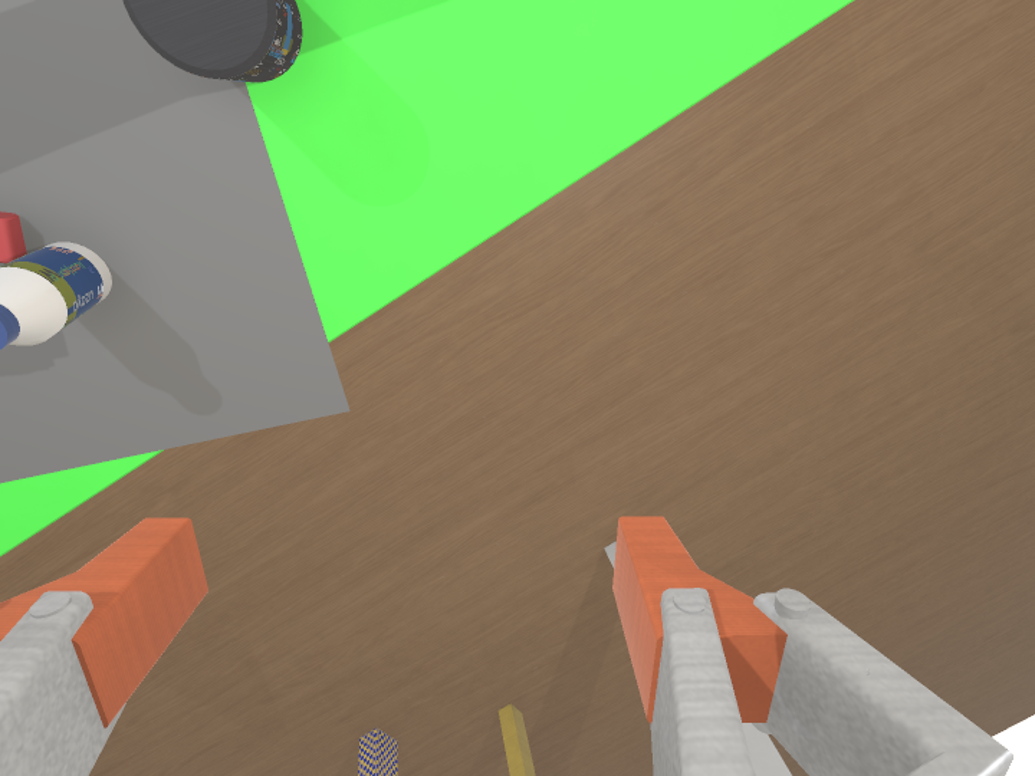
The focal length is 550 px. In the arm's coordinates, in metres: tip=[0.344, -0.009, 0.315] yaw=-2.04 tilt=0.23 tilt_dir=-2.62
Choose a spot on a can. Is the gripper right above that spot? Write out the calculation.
Can: at (222, 35)
Spot straight below the gripper: (392, 203)
Error right in the picture ≈ -0.078 m
Error up in the picture ≈ 0.106 m
Picture right, in the arm's axes = (cos(yaw), sin(yaw)) = (cos(-2.04), sin(-2.04)) = (-0.452, -0.892)
Picture up, in the arm's axes = (-sin(yaw), cos(yaw)) = (0.892, -0.452)
Move = error right × picture right + error up × picture up = -0.078 × (-0.452, -0.892) + 0.106 × (0.892, -0.452) = (0.130, 0.022) m
Target = tip + move = (0.344, -0.009) + (0.130, 0.022) = (0.474, 0.013) m
Distance to move = √(0.130² + 0.022²) = 0.132 m
Lined up (within 0.02 m)? 0.132 ≥ 0.02, so no
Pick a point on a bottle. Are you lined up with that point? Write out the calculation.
Bottle: at (49, 292)
Spot straight below the gripper: (392, 203)
Error right in the picture ≈ -0.223 m
Error up in the picture ≈ -0.036 m
Picture right, in the arm's axes = (cos(yaw), sin(yaw)) = (cos(-2.04), sin(-2.04)) = (-0.452, -0.892)
Picture up, in the arm's axes = (-sin(yaw), cos(yaw)) = (0.892, -0.452)
Move = error right × picture right + error up × picture up = -0.223 × (-0.452, -0.892) + (-0.036) × (0.892, -0.452) = (0.069, 0.215) m
Target = tip + move = (0.344, -0.009) + (0.069, 0.215) = (0.413, 0.206) m
Distance to move = √(0.069² + 0.215²) = 0.226 m
Lined up (within 0.02 m)? 0.226 ≥ 0.02, so no
